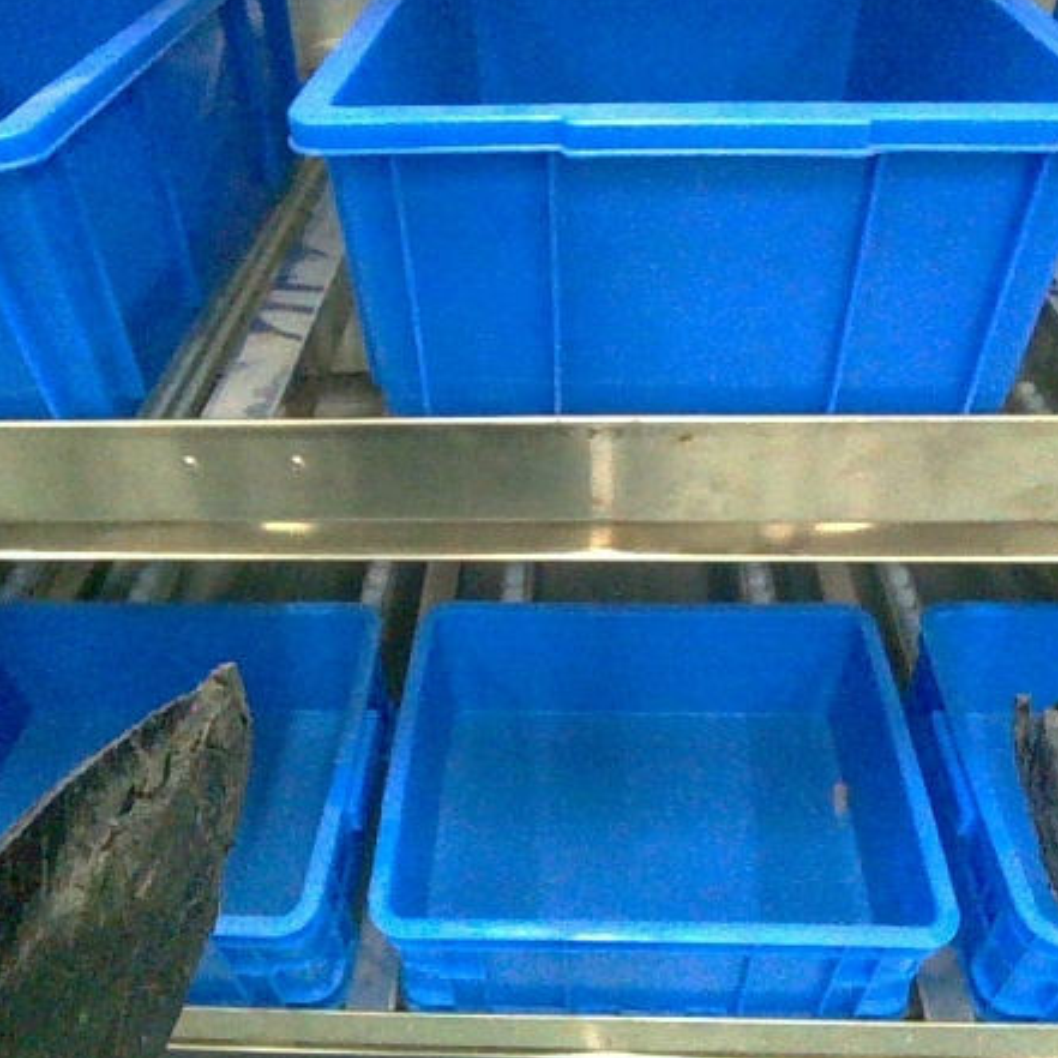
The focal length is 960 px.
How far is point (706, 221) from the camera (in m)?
0.415
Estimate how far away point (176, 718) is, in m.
0.089
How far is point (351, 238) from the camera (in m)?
0.431
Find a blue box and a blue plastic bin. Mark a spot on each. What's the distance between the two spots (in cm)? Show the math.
Blue box: pixel (732, 169), depth ≈ 40.1 cm
Blue plastic bin: pixel (658, 809), depth ≈ 86.1 cm
Gap across the image ≈ 41.5 cm
Depth gap = 86.1 - 40.1 = 46.0 cm
Distance = √(gap across the image² + depth gap²) = √(41.5² + 46.0²) = 62.0 cm
